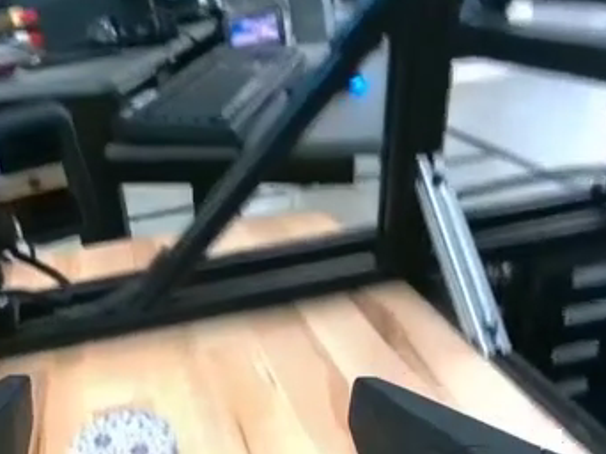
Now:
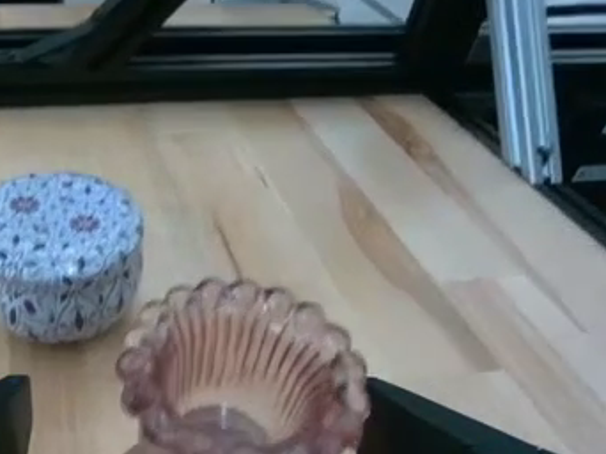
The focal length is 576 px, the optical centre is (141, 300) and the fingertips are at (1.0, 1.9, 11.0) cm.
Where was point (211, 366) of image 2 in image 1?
out of view
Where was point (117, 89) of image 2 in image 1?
[166, 316]
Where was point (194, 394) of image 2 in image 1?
out of view
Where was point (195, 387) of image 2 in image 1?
out of view
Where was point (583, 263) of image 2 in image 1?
[522, 424]
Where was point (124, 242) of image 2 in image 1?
out of view
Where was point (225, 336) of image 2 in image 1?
out of view
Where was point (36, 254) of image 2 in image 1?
out of view
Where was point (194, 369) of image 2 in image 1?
out of view
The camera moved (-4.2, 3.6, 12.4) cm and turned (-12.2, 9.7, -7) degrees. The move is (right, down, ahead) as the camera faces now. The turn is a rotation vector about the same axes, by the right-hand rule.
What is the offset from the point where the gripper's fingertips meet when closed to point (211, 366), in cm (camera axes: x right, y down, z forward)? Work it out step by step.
Same point in image 1: out of view, so can't triangulate
Depth by eye ~ 10.0 cm
Right of the camera = (x - centre x) * depth / focal length = (211 - 141) * 10.0 / 576 = 1.2 cm
Down from the camera = (y - centre y) * depth / focal length = (366 - 300) * 10.0 / 576 = 1.1 cm
From the fingertips = (right, down, depth) - fingertips = (1.2, 1.1, 10.0) - (1.0, 1.9, 11.0) = (0.2, -0.8, -1.0) cm
Would the fingertips close on that exact spot? maybe
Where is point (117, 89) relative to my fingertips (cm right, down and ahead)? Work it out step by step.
Same point in image 1: (166, 316)
Lens distortion: small
With the camera's turn undone = (166, 316) rotated by (12.2, -9.7, 7) degrees = (73, 189)
Shift in y = 189 - 89 = 100 px
Pixels from centre = 189 - 300 = -111 px
Depth = (focal length * move down - pixels from centre * move ahead) / shift = (576 * 3.6 - (-111) * 12.4) / 100 = (2073.6 - (-1376.4)) / 100 = 3450 / 100 = 34.5 cm
Right of the camera = (x - centre x) * depth / focal length = (117 - 141) * 34.5 / 576 = -1.4 cm
Down from the camera = (y - centre y) * depth / focal length = (89 - 300) * 34.5 / 576 = -12.6 cm
From the fingertips = (right, down, depth) - fingertips = (-1.4, -12.6, 34.5) - (1.0, 1.9, 11.0) = (-2.4, -14.5, 23.5) cm
Would the fingertips close on that exact spot? no
